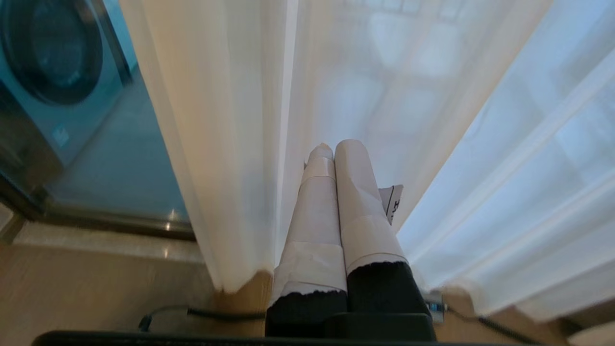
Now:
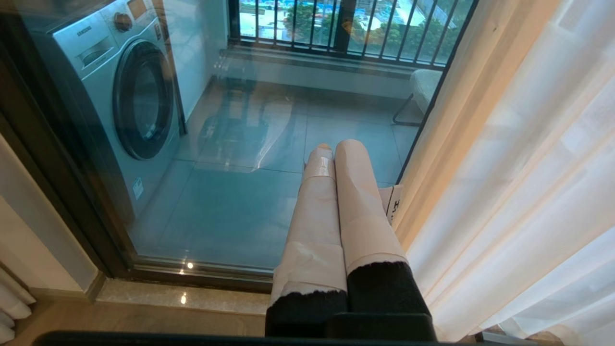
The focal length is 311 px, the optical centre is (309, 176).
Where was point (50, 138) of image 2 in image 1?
out of view
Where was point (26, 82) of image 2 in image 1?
out of view
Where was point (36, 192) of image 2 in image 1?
out of view
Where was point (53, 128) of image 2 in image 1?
out of view
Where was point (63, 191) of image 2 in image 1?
out of view
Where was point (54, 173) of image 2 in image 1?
out of view
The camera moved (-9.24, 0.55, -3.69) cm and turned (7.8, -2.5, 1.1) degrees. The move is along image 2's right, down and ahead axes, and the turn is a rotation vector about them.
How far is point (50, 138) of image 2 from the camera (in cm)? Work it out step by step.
In image 1: out of view, so can't triangulate
Depth ≈ 69.0 cm
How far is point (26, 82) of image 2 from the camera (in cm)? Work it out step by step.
In image 1: out of view, so can't triangulate
Depth ≈ 60.7 cm
